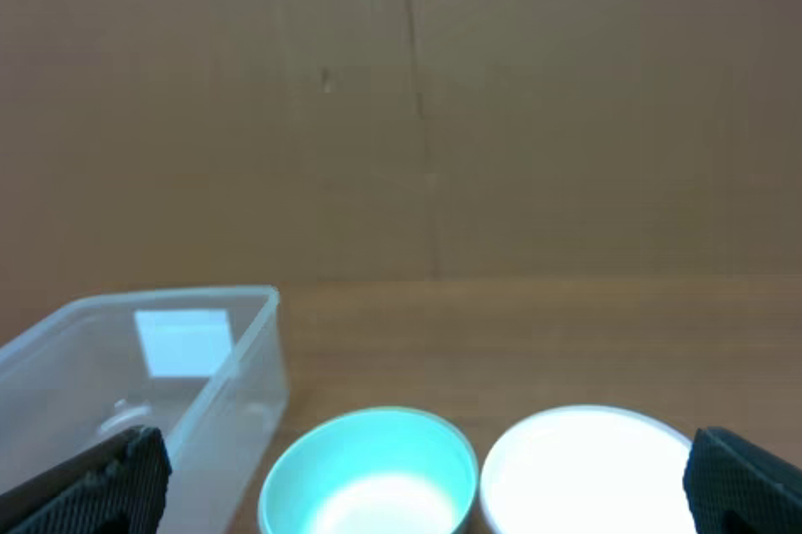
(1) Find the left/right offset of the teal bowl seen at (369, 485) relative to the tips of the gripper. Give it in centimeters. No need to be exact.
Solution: left 3 cm
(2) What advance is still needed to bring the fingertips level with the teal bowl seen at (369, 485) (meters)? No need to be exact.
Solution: 0.19 m
